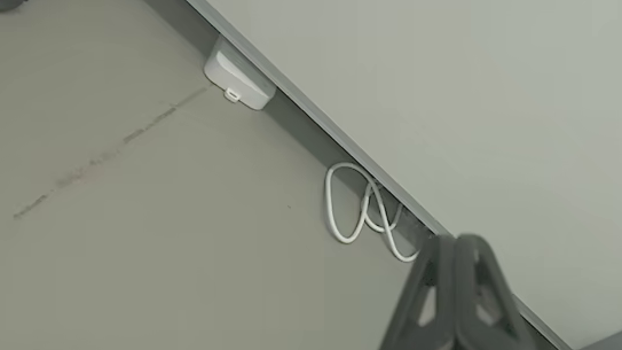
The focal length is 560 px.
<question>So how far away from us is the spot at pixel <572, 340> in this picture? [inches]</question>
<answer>It's roughly 34.0 in from the lens.</answer>
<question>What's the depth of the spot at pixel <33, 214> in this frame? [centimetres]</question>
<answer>Roughly 58.8 cm.</answer>
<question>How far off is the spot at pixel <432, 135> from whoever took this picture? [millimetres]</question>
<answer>758 mm or so.</answer>
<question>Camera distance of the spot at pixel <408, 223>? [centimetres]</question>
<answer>Its depth is about 91.3 cm.</answer>
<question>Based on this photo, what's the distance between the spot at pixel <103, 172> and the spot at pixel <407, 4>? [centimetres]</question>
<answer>Around 38.1 cm.</answer>
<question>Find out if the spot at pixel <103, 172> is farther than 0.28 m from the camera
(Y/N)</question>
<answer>Y</answer>
